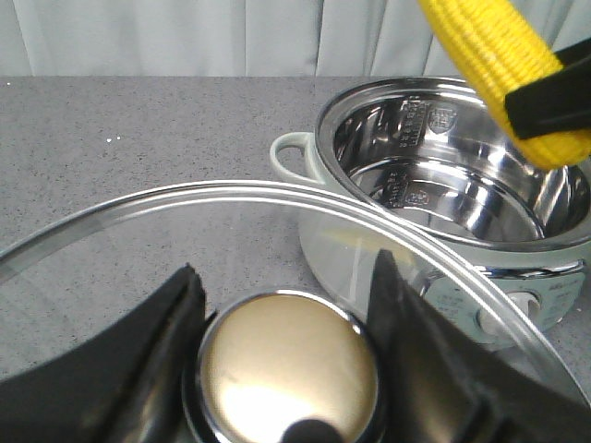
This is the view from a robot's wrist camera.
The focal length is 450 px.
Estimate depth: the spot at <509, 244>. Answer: 287 mm
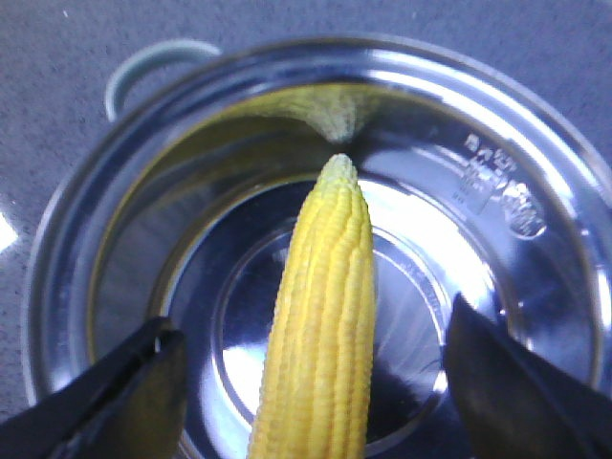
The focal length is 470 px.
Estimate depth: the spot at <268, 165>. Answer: 265 mm
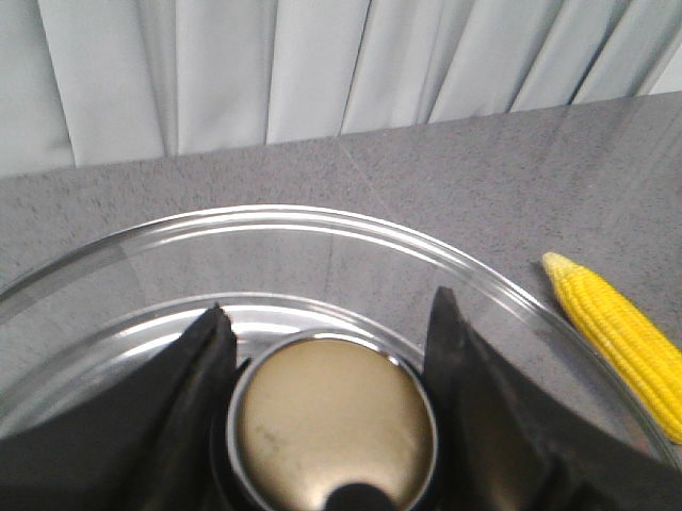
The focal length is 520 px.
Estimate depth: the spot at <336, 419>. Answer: 95 mm
